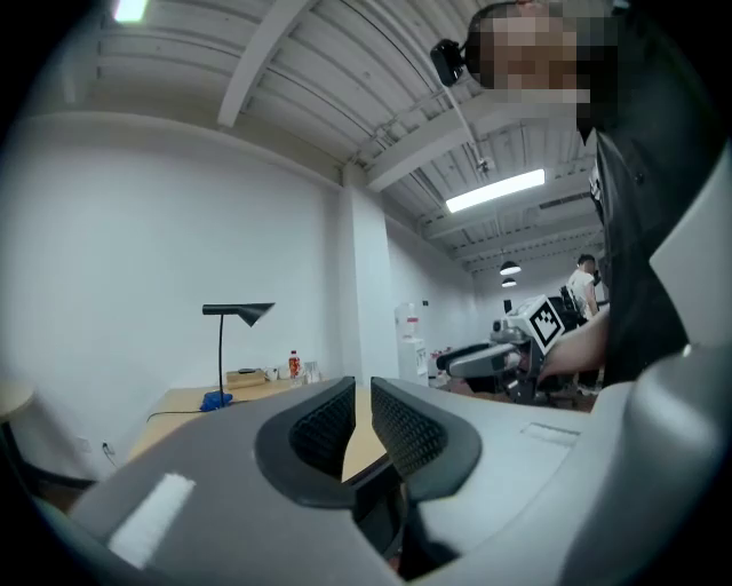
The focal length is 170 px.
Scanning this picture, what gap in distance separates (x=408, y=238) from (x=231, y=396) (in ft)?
10.243

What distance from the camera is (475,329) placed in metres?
4.686

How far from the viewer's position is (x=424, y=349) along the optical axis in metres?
2.131

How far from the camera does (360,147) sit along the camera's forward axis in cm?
170.4

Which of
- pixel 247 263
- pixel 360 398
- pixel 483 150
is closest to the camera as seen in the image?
pixel 360 398

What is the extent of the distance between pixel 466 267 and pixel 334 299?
17.370 feet

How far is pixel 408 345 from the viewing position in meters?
2.037

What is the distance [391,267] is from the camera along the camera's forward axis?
2.453 meters

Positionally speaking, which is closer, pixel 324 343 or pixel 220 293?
pixel 220 293

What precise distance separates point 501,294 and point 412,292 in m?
3.733

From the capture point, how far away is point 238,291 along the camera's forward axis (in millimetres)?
1058

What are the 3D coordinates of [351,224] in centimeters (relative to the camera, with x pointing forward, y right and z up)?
(169.1, -14.4, 67.0)

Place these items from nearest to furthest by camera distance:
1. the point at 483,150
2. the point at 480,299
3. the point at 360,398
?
the point at 360,398 → the point at 483,150 → the point at 480,299

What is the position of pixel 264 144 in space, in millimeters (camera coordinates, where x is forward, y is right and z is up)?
(1192, -957, 1381)

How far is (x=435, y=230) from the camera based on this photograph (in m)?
3.399

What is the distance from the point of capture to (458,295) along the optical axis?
183.27 inches

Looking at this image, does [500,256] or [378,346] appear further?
[500,256]

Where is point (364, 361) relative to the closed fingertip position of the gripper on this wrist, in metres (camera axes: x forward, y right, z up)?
(1.333, -0.021, -0.573)

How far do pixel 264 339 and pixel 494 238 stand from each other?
532.1 cm

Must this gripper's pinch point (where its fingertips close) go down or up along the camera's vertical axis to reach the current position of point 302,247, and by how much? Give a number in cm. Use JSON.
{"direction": "up", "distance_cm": 44.0}

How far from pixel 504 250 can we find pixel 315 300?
206.81 inches

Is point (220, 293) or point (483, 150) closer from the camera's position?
point (220, 293)

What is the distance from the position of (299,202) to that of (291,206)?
0.386 feet

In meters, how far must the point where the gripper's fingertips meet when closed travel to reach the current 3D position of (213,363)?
1.322

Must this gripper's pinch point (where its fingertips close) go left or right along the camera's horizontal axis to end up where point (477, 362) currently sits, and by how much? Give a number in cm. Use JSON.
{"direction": "right", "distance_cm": 13.9}

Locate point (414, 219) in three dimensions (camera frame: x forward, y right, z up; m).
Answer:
(3.240, 0.985, 1.432)

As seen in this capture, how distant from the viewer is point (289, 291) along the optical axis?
134.9 centimetres
